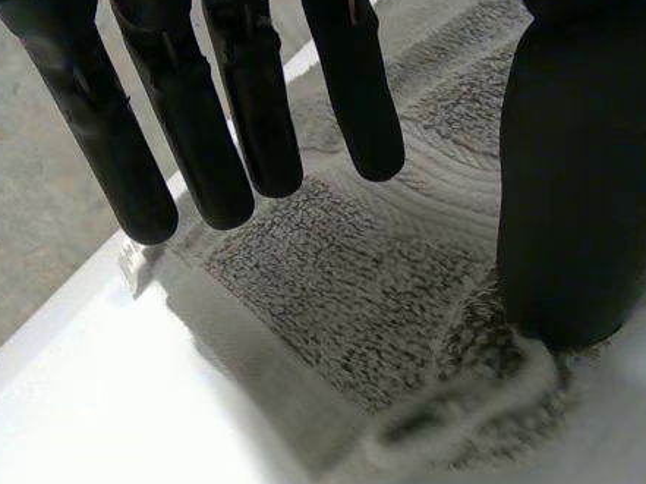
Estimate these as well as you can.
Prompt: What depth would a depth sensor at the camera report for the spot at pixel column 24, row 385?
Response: 36.9 cm

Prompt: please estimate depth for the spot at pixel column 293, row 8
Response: 62.8 cm

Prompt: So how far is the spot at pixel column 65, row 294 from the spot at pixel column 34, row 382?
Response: 18.9 cm

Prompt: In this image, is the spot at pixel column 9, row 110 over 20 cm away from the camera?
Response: Yes

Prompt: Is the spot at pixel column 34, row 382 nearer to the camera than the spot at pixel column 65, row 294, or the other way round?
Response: The spot at pixel column 34, row 382

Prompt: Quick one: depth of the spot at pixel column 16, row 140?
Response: 53.2 cm

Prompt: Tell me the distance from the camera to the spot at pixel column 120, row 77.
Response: 56.2 cm

